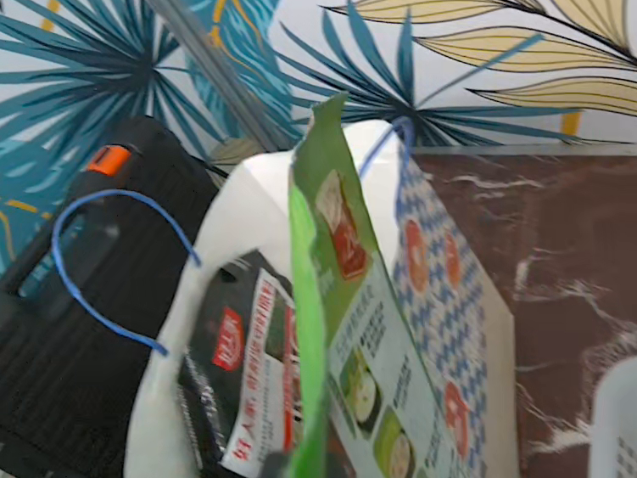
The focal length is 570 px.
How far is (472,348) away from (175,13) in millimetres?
659

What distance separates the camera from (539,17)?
600 millimetres

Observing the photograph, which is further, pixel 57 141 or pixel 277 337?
pixel 57 141

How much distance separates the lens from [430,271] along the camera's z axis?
1.353 feet

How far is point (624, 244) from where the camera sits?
0.593m

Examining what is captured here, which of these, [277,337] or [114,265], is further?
[114,265]

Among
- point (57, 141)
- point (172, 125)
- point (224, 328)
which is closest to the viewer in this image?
point (224, 328)

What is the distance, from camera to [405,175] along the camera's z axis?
402mm

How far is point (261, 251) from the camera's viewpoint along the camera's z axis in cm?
53.7

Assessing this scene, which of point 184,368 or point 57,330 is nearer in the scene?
point 184,368

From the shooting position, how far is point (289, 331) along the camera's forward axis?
54.0cm

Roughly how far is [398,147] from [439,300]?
4.18 inches

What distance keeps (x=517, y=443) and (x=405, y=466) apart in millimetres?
408

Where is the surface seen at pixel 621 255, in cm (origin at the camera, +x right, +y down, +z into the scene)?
(30.3, 1.3, 58.7)

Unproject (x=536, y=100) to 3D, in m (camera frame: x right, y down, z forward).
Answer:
(0.266, -0.160, 0.690)

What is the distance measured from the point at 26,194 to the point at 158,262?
0.685ft

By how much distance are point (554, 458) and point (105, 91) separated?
2.268ft

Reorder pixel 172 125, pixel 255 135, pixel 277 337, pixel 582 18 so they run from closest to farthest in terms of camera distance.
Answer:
pixel 277 337 < pixel 582 18 < pixel 172 125 < pixel 255 135

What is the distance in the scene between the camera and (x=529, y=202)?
682 mm

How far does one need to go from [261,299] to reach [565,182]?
1.267 feet

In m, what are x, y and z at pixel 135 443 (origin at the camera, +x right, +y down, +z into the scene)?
(-0.121, 0.122, 0.393)

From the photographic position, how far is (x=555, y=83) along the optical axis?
659 mm

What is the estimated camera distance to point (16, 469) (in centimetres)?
61.5
